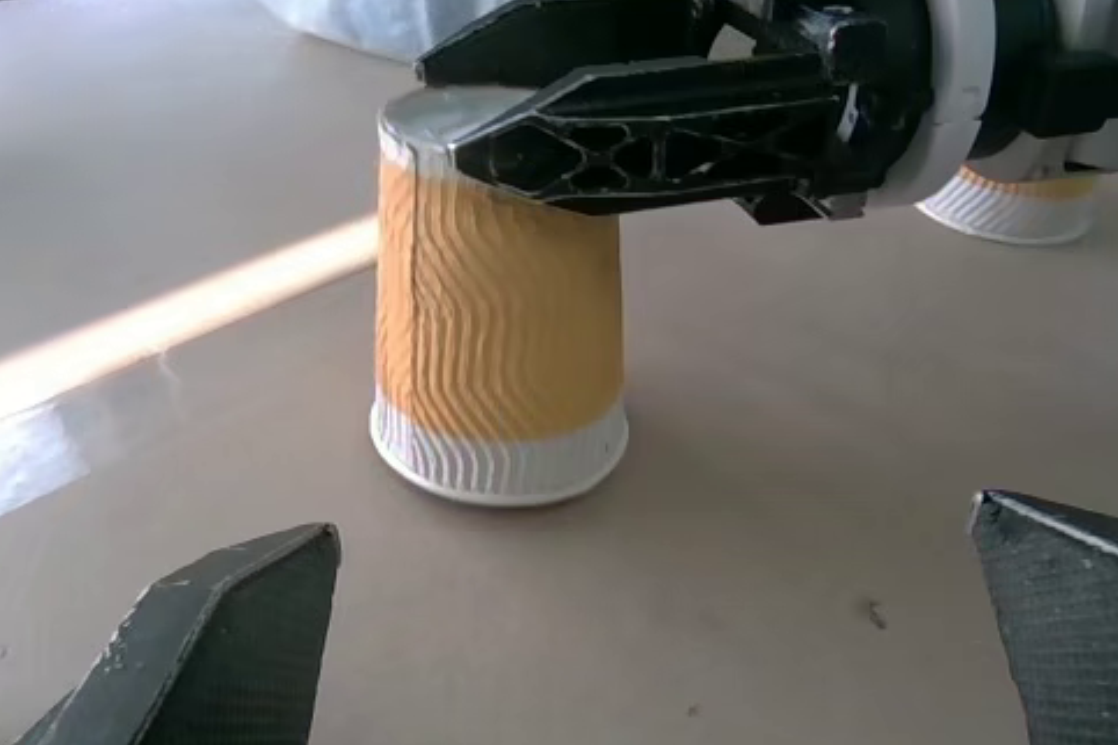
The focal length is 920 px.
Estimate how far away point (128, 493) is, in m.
0.24
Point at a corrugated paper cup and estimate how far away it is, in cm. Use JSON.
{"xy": [497, 411], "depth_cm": 22.5}
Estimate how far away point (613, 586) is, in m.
0.22
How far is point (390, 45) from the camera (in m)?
0.50
